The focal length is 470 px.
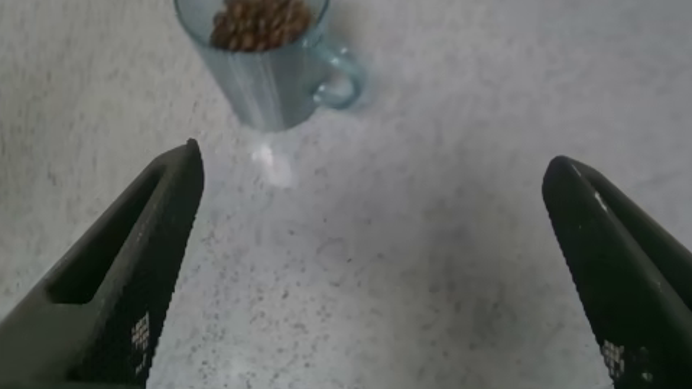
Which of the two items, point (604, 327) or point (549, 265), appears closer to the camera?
point (604, 327)

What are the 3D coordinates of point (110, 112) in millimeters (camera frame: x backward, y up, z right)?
(-345, 62, -177)

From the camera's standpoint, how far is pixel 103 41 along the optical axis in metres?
0.36

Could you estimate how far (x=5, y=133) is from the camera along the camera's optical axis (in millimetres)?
337

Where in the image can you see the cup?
(259,44)

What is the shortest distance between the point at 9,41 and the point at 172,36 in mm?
131

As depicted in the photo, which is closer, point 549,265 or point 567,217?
point 567,217

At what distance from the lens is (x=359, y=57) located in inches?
14.28

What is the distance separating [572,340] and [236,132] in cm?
26.7

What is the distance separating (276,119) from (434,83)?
125 mm

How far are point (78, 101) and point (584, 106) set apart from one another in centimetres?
38.1

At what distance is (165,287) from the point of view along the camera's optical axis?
0.10 metres

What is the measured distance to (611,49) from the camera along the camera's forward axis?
0.37m

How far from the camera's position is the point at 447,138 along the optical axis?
13.55 inches

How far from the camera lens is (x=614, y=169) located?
33.9cm

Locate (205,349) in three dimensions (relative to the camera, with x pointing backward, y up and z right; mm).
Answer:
(-296, -98, -89)

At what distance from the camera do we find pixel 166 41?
1.194 ft

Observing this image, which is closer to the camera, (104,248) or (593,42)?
(104,248)
